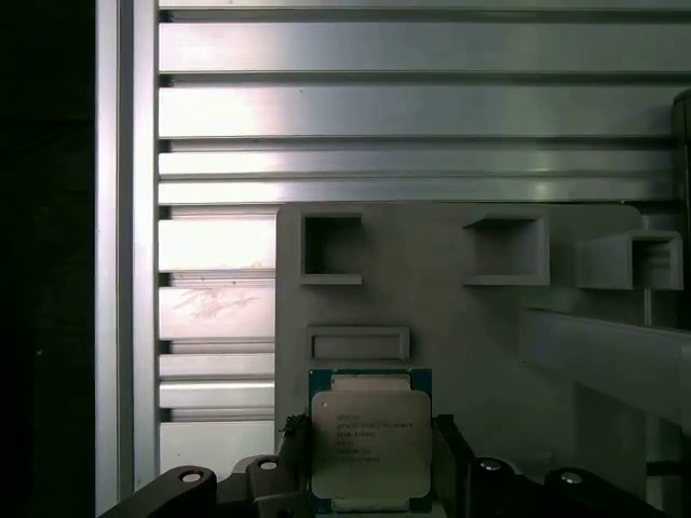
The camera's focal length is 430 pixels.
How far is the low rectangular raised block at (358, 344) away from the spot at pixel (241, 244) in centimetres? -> The estimated distance from the spot at pixel (241, 244) to the low rectangular raised block at (358, 344) is 9.1 centimetres.
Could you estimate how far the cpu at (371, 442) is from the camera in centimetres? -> The depth of the cpu at (371, 442) is 15.0 centimetres.
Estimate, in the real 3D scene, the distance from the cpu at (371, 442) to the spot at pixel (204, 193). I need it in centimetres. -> Straight-line distance, the cpu at (371, 442) to the spot at pixel (204, 193): 17.5 centimetres.
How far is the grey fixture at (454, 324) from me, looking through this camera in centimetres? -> The grey fixture at (454, 324) appears at a camera distance of 24.8 centimetres.
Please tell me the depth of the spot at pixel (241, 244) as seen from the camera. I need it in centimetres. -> The depth at the spot at pixel (241, 244) is 25.4 centimetres.
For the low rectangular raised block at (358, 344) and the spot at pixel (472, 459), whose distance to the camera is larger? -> Out of the low rectangular raised block at (358, 344) and the spot at pixel (472, 459), the one further from the camera is the low rectangular raised block at (358, 344).
